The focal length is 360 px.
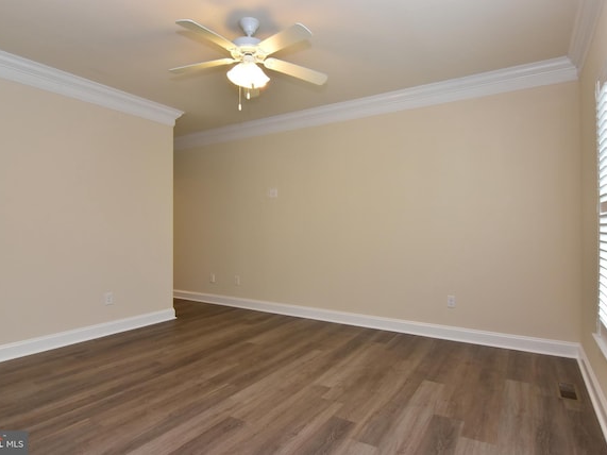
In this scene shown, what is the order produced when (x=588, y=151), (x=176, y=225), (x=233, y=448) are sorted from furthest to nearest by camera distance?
1. (x=176, y=225)
2. (x=588, y=151)
3. (x=233, y=448)

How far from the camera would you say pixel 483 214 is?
3570mm

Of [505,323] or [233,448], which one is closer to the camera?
[233,448]

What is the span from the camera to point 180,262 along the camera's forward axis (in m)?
5.81

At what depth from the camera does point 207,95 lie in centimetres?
394

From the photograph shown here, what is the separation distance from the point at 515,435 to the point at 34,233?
3972mm

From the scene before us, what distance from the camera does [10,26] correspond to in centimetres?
256

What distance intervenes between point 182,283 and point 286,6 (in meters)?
4.56

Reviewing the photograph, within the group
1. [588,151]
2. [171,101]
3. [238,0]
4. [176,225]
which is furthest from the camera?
[176,225]

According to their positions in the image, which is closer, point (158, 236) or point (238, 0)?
point (238, 0)

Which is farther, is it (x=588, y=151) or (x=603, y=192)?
(x=588, y=151)

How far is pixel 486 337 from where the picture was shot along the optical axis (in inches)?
140

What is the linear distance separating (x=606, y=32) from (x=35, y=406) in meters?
4.09

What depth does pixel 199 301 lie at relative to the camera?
5.57 metres

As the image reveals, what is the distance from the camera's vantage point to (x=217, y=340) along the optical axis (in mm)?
3654

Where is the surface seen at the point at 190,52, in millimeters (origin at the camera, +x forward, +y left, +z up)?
(2977, 937, 1451)

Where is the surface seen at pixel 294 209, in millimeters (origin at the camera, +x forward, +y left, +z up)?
(4729, 115, 229)

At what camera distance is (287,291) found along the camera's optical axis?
4.79 meters

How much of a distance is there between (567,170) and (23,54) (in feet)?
15.6

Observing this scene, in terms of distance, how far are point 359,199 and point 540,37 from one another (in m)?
2.16

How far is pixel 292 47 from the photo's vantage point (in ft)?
9.42

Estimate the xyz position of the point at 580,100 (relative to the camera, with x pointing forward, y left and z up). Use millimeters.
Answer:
(3122, -2346, 1075)

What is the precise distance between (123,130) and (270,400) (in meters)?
3.29
